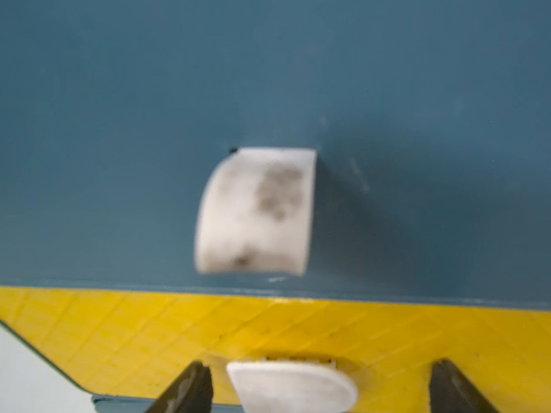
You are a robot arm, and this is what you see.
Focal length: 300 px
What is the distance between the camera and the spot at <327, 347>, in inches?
3.5 inches, roughly.
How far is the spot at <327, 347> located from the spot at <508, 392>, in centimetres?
About 6.0 centimetres apart.
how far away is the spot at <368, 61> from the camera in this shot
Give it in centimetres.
Its depth is about 4.5 centimetres.
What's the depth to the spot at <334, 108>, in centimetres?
About 5.0 centimetres.
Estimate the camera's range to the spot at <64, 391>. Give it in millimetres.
224 millimetres, roughly.
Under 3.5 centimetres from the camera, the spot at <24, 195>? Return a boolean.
False
